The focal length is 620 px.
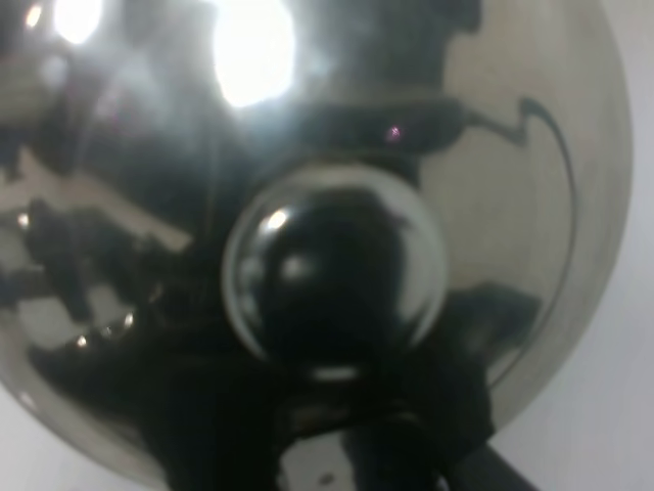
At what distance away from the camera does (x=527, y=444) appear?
1.089 ft

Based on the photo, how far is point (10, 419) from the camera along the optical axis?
0.208m

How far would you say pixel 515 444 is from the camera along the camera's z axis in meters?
0.327

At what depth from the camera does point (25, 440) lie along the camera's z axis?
211mm

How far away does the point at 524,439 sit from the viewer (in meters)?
0.330
